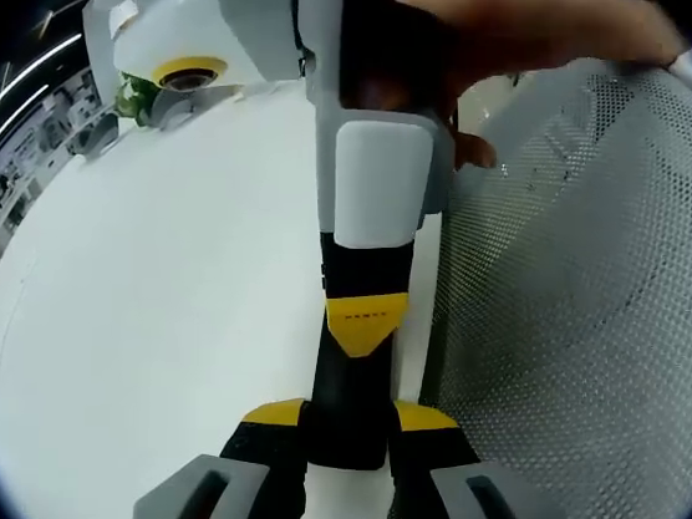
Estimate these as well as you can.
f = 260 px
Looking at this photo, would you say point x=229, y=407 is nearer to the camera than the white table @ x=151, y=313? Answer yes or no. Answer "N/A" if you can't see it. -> yes
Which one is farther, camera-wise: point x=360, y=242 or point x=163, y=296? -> point x=163, y=296
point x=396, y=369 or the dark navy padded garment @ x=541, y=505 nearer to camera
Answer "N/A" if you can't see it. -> N/A
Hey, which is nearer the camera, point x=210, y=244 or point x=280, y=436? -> point x=280, y=436
